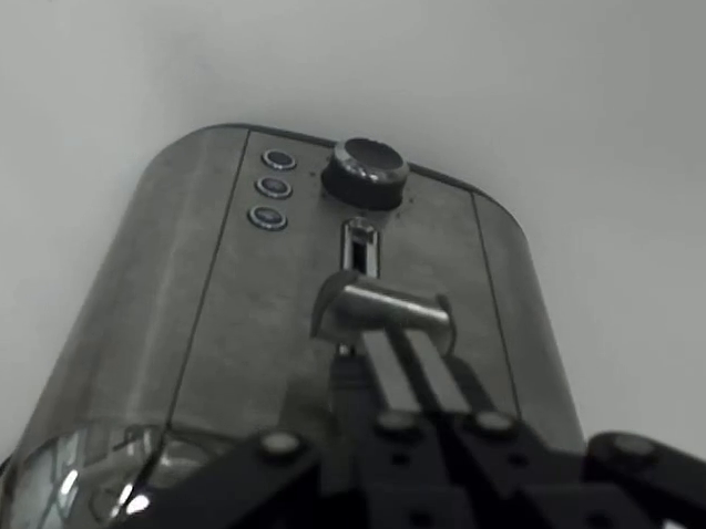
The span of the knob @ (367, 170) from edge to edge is 2.6 cm.
